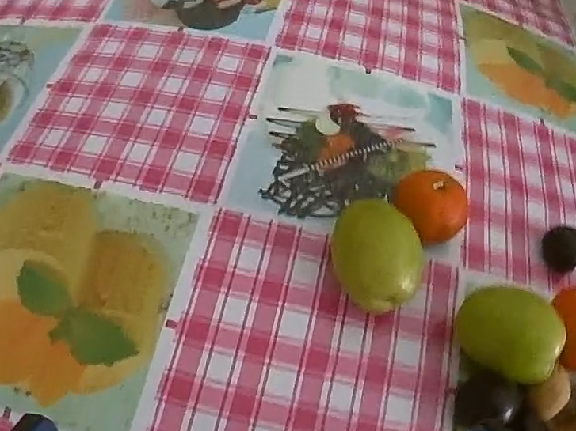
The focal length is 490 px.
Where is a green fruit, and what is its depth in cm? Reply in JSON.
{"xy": [379, 259], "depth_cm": 19.0}
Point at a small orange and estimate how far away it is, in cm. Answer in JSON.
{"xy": [432, 199], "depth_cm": 20.9}
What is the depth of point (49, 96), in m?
0.262
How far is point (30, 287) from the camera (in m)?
0.211
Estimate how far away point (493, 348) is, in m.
0.185
